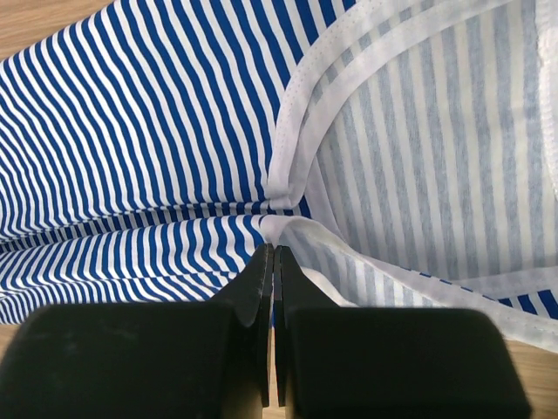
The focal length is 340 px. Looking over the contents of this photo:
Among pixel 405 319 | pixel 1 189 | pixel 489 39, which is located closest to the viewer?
pixel 405 319

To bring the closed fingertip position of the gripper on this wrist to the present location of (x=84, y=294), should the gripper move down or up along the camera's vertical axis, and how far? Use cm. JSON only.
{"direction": "down", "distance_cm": 4.4}

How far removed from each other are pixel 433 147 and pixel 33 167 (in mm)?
257

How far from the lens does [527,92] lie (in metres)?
0.14

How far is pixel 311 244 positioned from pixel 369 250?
0.03 metres

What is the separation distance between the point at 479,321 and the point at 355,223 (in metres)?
0.15

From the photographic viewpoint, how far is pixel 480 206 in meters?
0.16

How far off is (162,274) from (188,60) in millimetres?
127

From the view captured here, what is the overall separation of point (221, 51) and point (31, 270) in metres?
0.22

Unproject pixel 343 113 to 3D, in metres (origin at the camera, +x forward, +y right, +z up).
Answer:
(0.166, 0.031, 0.046)

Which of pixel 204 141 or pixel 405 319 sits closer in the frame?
pixel 405 319

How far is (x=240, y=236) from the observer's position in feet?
0.60

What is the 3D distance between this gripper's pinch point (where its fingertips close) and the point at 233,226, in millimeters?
44

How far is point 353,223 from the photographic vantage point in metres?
0.18

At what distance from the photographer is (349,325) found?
0.04 metres

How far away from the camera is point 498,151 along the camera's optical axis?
0.500 ft

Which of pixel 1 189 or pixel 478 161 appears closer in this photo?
pixel 478 161

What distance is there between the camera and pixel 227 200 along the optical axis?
0.645ft

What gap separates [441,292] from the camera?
0.17 metres

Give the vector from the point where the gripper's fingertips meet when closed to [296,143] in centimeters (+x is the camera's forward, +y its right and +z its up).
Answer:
(2.6, 1.1, 5.1)

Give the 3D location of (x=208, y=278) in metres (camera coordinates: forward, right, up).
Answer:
(0.203, -0.043, -0.041)

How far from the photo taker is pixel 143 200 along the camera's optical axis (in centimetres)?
21.3

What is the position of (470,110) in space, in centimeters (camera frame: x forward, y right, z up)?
(15.0, 8.4, 4.4)

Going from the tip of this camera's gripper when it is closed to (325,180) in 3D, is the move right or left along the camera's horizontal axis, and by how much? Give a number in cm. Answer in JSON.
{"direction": "right", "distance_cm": 2.7}

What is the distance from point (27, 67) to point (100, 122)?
2.23 inches

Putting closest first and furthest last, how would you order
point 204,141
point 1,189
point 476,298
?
point 476,298 < point 204,141 < point 1,189
